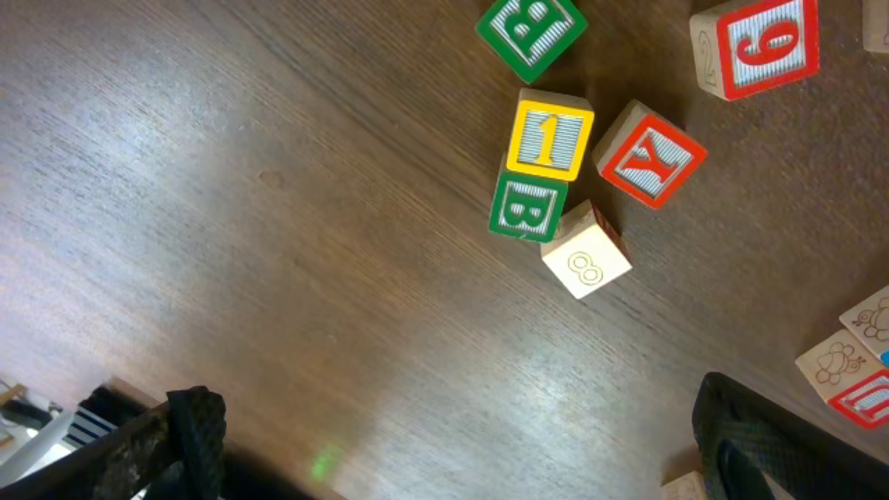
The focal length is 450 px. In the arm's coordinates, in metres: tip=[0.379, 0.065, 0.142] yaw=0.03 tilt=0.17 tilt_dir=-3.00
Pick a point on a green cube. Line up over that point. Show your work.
Green cube: pixel (529, 196)
Spot straight below the gripper: (488, 203)
Offset right in the picture ≈ 0.018 m
Offset up in the picture ≈ 0.004 m
Picture right, in the arm's axes = (cos(yaw), sin(yaw)) = (cos(0.03), sin(0.03)) = (1.000, 0.030)
Picture up, in the arm's axes = (-sin(yaw), cos(yaw)) = (-0.030, 1.000)
Move = offset right · picture right + offset up · picture up = 0.018 · (1.000, 0.030) + 0.004 · (-0.030, 1.000) = (0.018, 0.005) m
Goal = tip + move = (0.379, 0.065) + (0.018, 0.005) = (0.397, 0.070) m
Distance to move = √(0.018² + 0.005²) = 0.019 m
Already lined up (within 0.02 m)? 0.019 < 0.02, so yes
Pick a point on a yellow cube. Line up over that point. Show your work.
Yellow cube: pixel (553, 115)
Spot straight below the gripper: (488, 203)
Offset right in the picture ≈ 0.024 m
Offset up in the picture ≈ 0.039 m
Picture right, in the arm's axes = (cos(yaw), sin(yaw)) = (cos(0.03), sin(0.03)) = (1.000, 0.030)
Picture up, in the arm's axes = (-sin(yaw), cos(yaw)) = (-0.030, 1.000)
Move = offset right · picture right + offset up · picture up = 0.024 · (1.000, 0.030) + 0.039 · (-0.030, 1.000) = (0.023, 0.040) m
Goal = tip + move = (0.379, 0.065) + (0.023, 0.040) = (0.402, 0.105) m
Distance to move = √(0.023² + 0.040²) = 0.046 m
Already lined up (within 0.02 m)? 0.046 ≥ 0.02, so no
